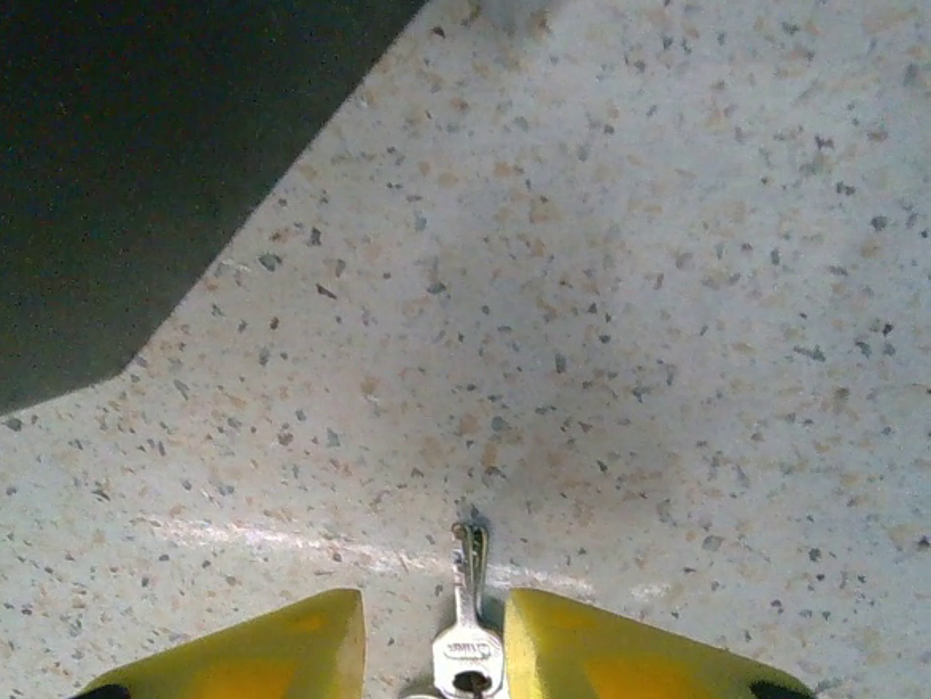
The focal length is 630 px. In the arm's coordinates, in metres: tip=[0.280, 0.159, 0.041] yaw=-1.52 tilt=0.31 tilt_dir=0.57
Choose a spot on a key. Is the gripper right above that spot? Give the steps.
Key: at (470, 664)
Going straight down, the gripper lands at: (457, 531)
Gap right in the image ≈ 0.003 m
Gap up in the image ≈ -0.029 m
Image right, in the arm's axes = (cos(yaw), sin(yaw)) = (cos(-1.52), sin(-1.52)) = (0.051, -0.999)
Image up, in the arm's axes = (-sin(yaw), cos(yaw)) = (0.999, 0.051)
Move = gap right * image right + gap up * image up = 0.003 * (0.051, -0.999) + (-0.029) * (0.999, 0.051) = (-0.029, -0.004) m
New position = tip + move = (0.280, 0.159) + (-0.029, -0.004) = (0.251, 0.155) m
Distance to move = sqrt((-0.029)^2 + (-0.004)^2) = 0.029 m
Lined up (within 0.02 m)? 0.029 >= 0.02, so no
